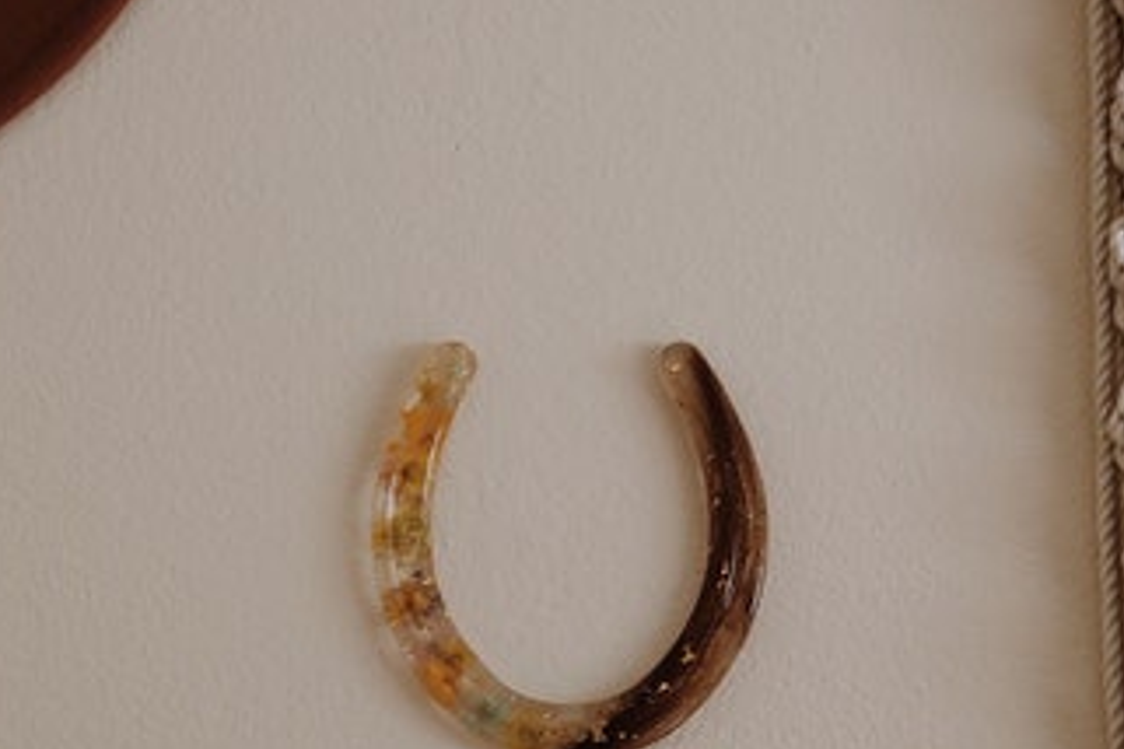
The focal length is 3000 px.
What distance is point [800, 442] from the camera at? A rough figure will do. Tell me briefly. Point [800, 442] appears at a camera distance of 94 cm.
At what distance from the camera does the resin horseshoe @ [681, 652] appear? A rough figure will do. Answer in a sentence. The distance from the camera to the resin horseshoe @ [681, 652] comes out to 93 cm.
Is the gap between the camera and point [432, 61] smaller than 200 cm? Yes or no? yes
